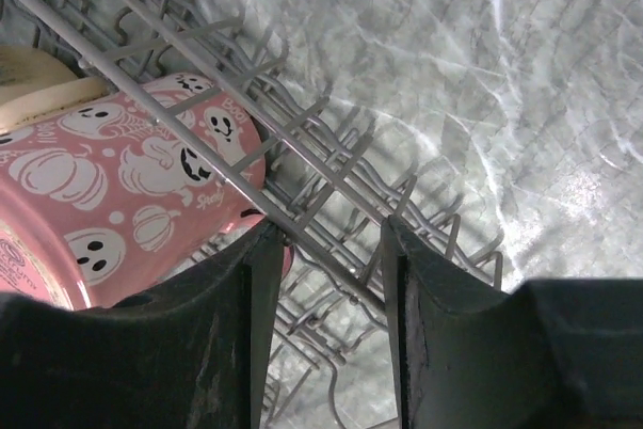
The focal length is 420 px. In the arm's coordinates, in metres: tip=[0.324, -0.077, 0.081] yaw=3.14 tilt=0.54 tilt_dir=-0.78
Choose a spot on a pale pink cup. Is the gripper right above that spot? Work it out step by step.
Pale pink cup: pixel (110, 201)
Spot straight below the gripper: (401, 138)
Gap right in the image ≈ -0.075 m
Gap up in the image ≈ 0.006 m (measured in the arm's xy plane; from this camera angle, the point appears below the landing spot)
Image right, in the arm's axes = (cos(yaw), sin(yaw)) = (cos(3.14), sin(3.14)) = (-1.000, 0.002)
Image up, in the arm's axes = (-sin(yaw), cos(yaw)) = (-0.002, -1.000)
Move = gap right × image right + gap up × image up = -0.075 × (-1.000, 0.002) + 0.006 × (-0.002, -1.000) = (0.075, -0.006) m
New position = tip + move = (0.324, -0.077) + (0.075, -0.006) = (0.399, -0.083) m
Distance to move = √(0.075² + (-0.006)²) = 0.075 m
Lined up (within 0.02 m)? 0.075 ≥ 0.02, so no
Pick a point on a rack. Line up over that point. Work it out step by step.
Rack: pixel (129, 25)
Spot straight below the gripper: (401, 138)
Gap right in the image ≈ -0.163 m
Gap up in the image ≈ 0.044 m
Image right, in the arm's axes = (cos(yaw), sin(yaw)) = (cos(3.14), sin(3.14)) = (-1.000, 0.002)
Image up, in the arm's axes = (-sin(yaw), cos(yaw)) = (-0.002, -1.000)
Move = gap right × image right + gap up × image up = -0.163 × (-1.000, 0.002) + 0.044 × (-0.002, -1.000) = (0.163, -0.044) m
New position = tip + move = (0.324, -0.077) + (0.163, -0.044) = (0.487, -0.121) m
Distance to move = √(0.163² + (-0.044)²) = 0.169 m
Lined up before the move (within 0.02 m)? 0.169 ≥ 0.02, so no
